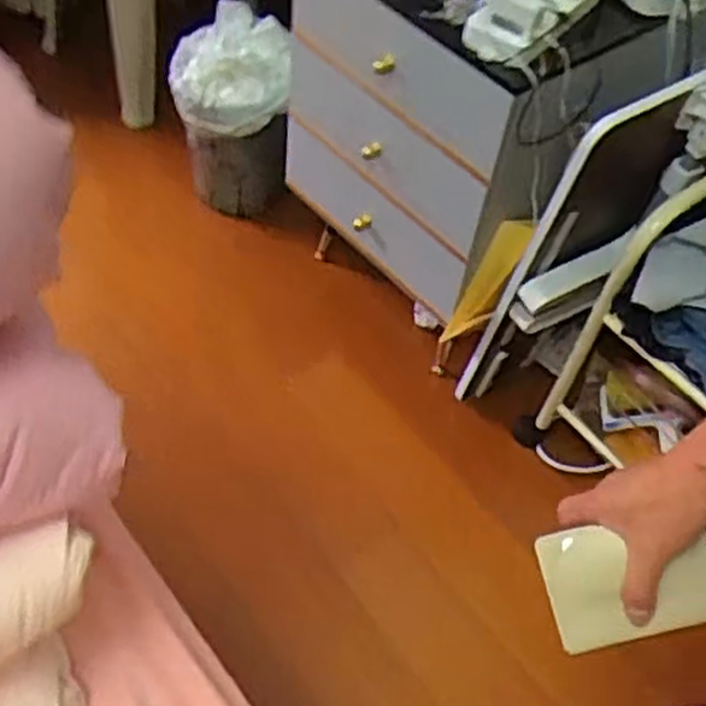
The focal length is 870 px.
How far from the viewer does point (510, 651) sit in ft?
3.834

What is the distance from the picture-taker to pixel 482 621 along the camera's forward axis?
119.0cm

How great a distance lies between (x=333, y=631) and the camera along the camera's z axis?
112.5 cm

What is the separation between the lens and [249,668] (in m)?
1.077

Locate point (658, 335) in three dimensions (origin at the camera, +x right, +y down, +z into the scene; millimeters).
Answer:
(370, -21, 1055)

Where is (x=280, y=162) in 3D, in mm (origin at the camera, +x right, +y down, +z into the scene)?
(-124, -326, 1491)

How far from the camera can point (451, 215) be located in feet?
3.827

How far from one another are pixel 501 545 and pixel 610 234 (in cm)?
47.1

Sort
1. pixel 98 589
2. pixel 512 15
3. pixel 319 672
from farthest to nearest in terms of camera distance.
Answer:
1. pixel 319 672
2. pixel 512 15
3. pixel 98 589

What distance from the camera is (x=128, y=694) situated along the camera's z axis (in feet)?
2.056

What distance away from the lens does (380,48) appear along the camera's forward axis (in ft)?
3.584

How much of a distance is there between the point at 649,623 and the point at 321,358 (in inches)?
37.00

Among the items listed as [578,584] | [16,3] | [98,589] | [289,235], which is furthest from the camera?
[16,3]

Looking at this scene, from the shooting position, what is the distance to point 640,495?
1.813 ft

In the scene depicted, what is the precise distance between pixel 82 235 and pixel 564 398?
906 millimetres

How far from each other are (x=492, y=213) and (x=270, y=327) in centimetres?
51.2

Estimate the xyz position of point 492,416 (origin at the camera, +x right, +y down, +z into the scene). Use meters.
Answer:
(0.224, 0.102, 1.401)

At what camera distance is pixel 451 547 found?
4.128ft

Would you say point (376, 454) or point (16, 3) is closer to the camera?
point (376, 454)

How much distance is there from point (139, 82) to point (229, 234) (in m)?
0.548

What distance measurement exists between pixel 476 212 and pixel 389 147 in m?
0.155

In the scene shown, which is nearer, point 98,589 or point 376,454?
point 98,589

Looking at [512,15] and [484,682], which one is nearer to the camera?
[512,15]
